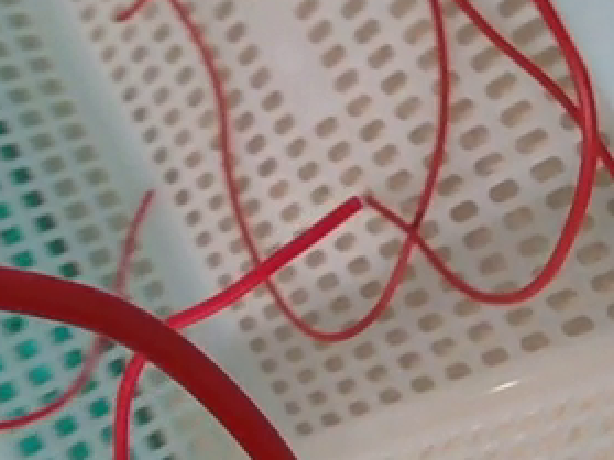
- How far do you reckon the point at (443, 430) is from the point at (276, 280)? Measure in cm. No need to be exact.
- ~8 centimetres.
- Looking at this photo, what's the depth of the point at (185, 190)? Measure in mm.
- ~349 millimetres.
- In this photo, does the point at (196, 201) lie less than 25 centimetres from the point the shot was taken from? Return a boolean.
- False
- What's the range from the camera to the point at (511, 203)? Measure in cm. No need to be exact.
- ~27 centimetres.
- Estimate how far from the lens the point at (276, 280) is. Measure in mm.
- ~333 millimetres.
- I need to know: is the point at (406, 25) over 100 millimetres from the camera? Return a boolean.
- True
